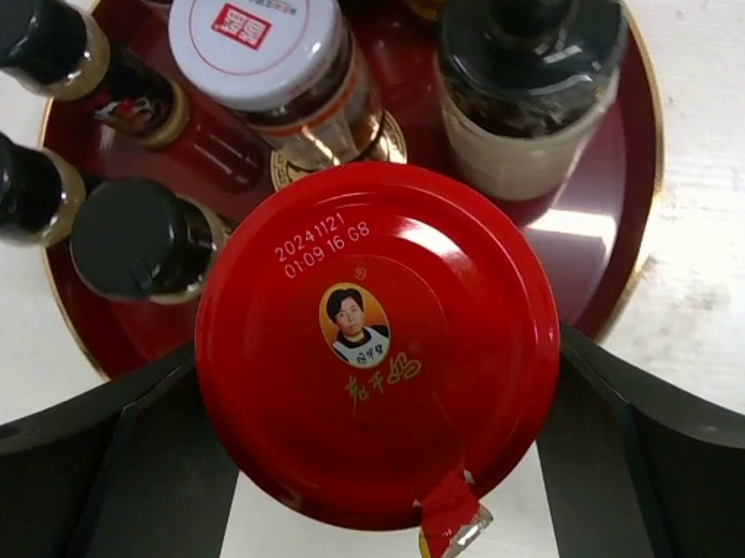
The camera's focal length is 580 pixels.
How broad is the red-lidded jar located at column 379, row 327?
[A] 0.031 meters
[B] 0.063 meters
B
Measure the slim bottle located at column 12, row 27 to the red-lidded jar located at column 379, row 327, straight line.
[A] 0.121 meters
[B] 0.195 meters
B
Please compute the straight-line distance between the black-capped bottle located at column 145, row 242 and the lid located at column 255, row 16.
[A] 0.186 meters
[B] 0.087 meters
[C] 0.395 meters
B
